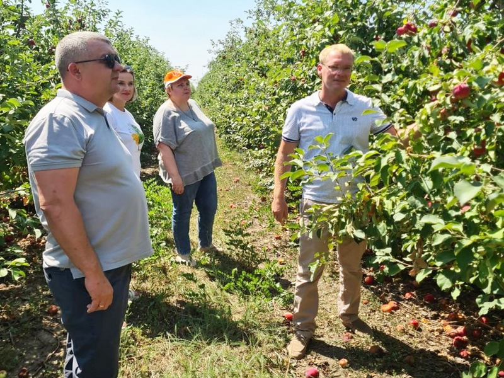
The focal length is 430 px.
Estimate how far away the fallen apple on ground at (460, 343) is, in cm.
272.3
